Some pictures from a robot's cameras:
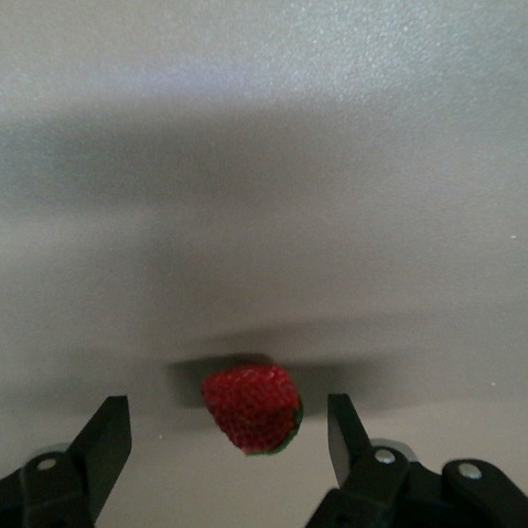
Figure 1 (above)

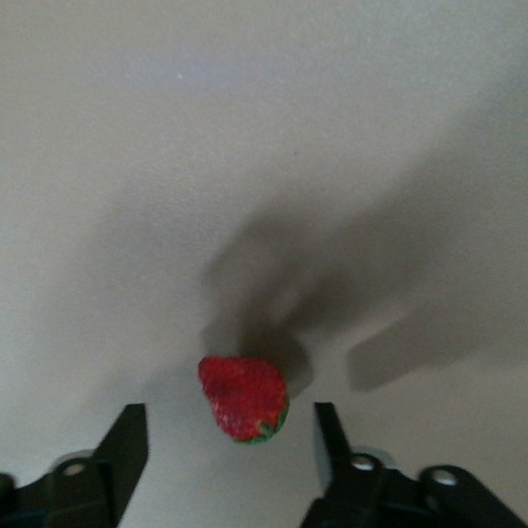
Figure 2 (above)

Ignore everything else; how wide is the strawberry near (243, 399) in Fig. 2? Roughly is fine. approx. 1 in
